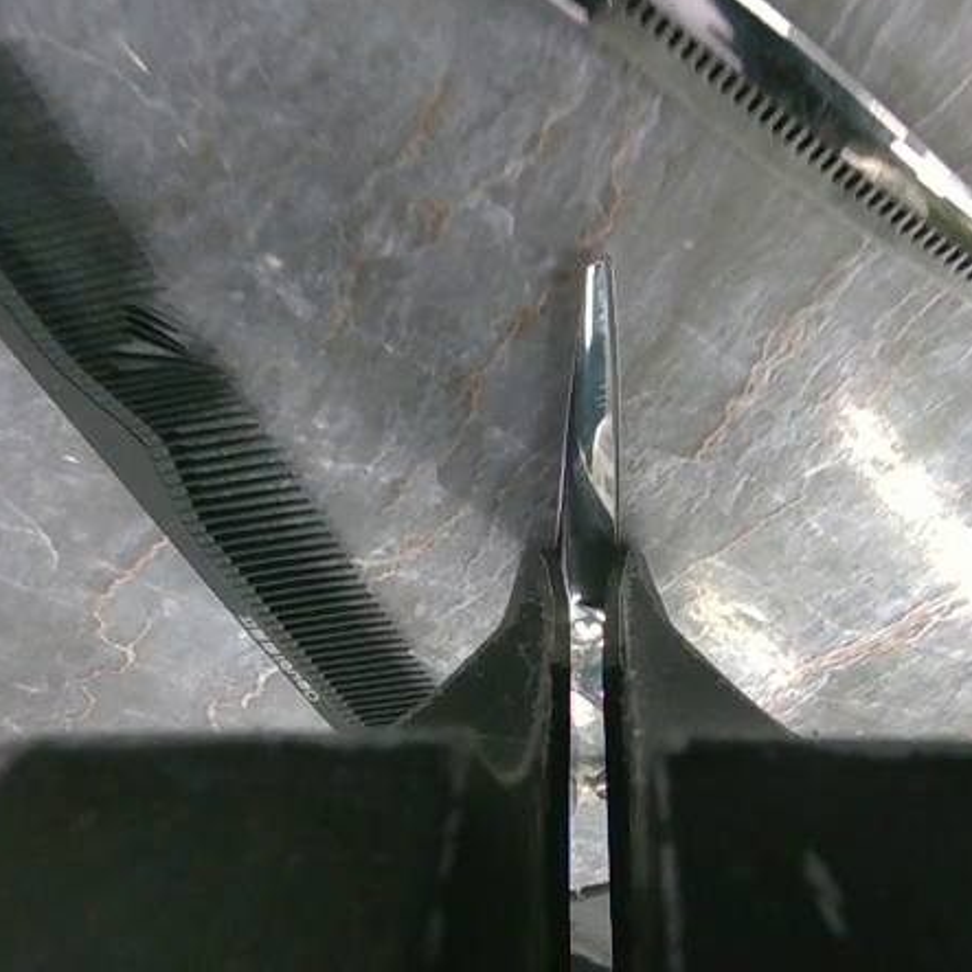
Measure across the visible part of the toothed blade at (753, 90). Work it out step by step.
Real size: about 1.3 cm
Endpoints: (724, 129), (799, 29)
Size in the image = sqrt((799 - 724)^2 + (129 - 29)^2) = 125 px
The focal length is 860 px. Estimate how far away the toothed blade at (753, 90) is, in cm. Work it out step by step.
Depth = focal length * real size / size in the image = 860 * 1.3 / 125 = 8.9 cm
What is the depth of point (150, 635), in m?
0.175
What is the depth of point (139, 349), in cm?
12.4
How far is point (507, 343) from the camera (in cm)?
12.2
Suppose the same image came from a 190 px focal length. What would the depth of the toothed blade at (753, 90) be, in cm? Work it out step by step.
Depth = focal length * real size / size in the image = 190 * 1.3 / 125 = 2.0 cm
